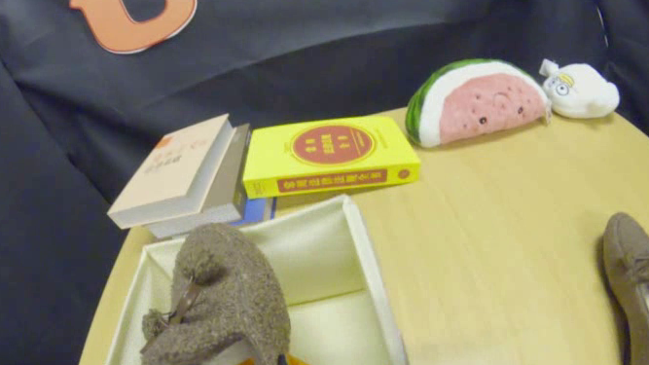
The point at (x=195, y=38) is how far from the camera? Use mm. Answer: Somewhere near 626 mm.
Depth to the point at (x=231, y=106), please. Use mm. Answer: About 733 mm.
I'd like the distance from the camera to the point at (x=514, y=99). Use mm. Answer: 476 mm, roughly.
